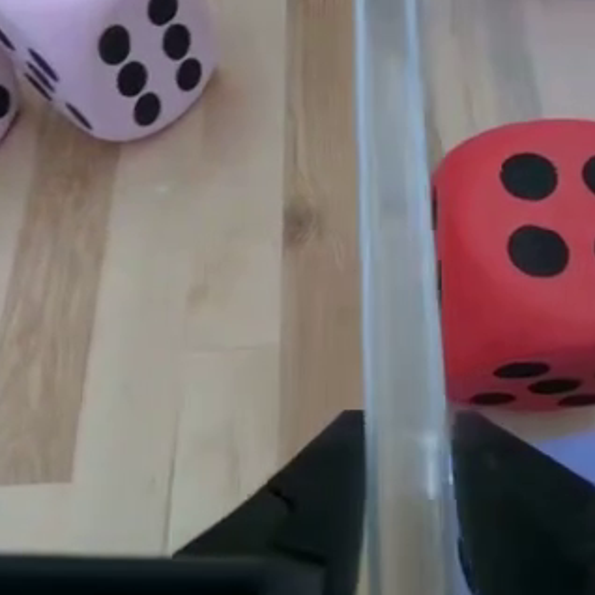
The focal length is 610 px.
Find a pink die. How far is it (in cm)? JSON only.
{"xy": [113, 47], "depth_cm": 26.4}
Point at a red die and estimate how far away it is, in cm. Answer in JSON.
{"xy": [569, 223], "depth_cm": 18.2}
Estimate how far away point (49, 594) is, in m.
0.035
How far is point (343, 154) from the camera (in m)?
0.305
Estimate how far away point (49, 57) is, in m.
0.260
